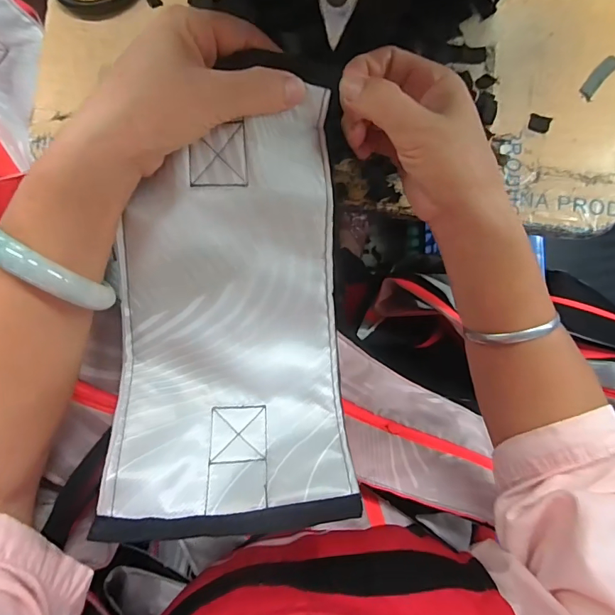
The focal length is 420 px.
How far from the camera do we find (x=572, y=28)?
342mm

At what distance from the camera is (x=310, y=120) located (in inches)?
10.17

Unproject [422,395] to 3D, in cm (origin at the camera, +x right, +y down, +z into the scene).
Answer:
(12.9, 9.9, 47.4)

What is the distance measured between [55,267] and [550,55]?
0.393 meters

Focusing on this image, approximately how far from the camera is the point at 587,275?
3.269 feet

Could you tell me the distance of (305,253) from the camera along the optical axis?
0.264m

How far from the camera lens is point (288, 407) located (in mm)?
267

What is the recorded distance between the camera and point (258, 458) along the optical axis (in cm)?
24.6

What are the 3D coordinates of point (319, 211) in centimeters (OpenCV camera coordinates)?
(0.8, -5.9, 25.9)

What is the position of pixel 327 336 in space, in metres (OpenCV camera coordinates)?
(0.013, 0.019, 0.275)

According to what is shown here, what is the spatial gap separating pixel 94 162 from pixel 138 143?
0.023 metres

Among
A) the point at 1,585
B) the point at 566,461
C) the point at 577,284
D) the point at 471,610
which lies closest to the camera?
the point at 1,585

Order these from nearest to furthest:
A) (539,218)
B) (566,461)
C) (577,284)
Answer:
(566,461) < (539,218) < (577,284)

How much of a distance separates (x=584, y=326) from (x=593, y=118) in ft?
2.304

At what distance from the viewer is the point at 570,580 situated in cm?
23.2

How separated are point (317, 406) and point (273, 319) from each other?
0.063 meters

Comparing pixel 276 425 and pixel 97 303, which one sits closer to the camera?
pixel 97 303

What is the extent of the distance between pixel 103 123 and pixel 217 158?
0.062 metres

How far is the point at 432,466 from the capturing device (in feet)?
1.344

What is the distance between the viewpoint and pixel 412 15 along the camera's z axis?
34.4 centimetres

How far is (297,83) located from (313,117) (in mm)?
22

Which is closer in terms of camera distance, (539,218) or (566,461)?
(566,461)

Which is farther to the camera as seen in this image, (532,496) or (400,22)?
(400,22)
